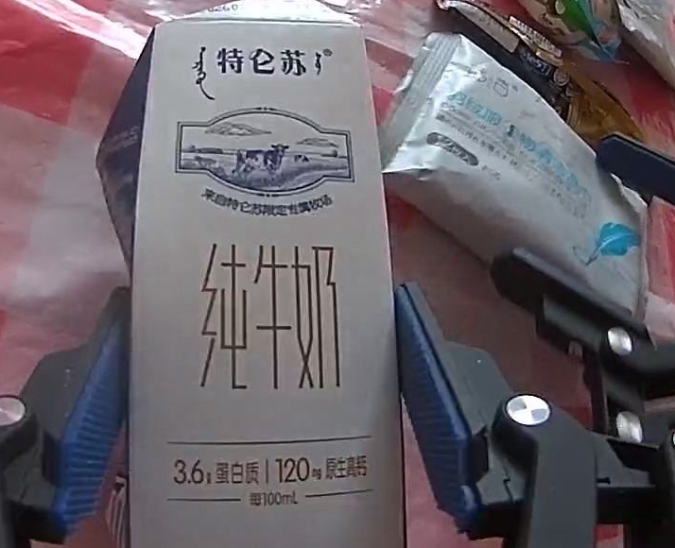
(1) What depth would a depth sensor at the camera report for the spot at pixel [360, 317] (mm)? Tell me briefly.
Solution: Around 115mm.
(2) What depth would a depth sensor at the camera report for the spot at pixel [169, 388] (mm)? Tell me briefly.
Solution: Around 102mm.
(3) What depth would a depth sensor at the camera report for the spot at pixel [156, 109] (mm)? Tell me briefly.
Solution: Around 114mm.
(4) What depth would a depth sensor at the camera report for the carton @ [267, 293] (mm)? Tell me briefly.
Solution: Around 110mm.
